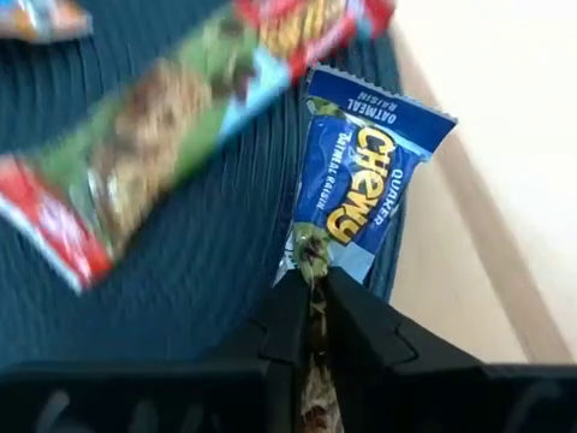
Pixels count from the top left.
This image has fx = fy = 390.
Operator: Say the depth of the red-and-green bar located at (x=154, y=137).
a) 11.5 cm
b) 30.6 cm
c) 18.8 cm
d) 7.1 cm
Robot: a
Operator: Which of the spot at (x=468, y=348) and the blue-wrapped granola bar located at (x=357, y=181) is at the greater distance from the camera?
a) the blue-wrapped granola bar located at (x=357, y=181)
b) the spot at (x=468, y=348)
Robot: b
Operator: Let me know the depth of the spot at (x=350, y=200).
a) 4.7 cm
b) 7.3 cm
c) 11.2 cm
Robot: c
Operator: Tell me the distance from the viewpoint to the spot at (x=409, y=205).
a) 21.8 cm
b) 9.5 cm
c) 33.0 cm
d) 14.4 cm
Robot: d
Operator: What's the z-distance of the spot at (x=138, y=302) from the camera?
a) 12.0 cm
b) 23.4 cm
Robot: a
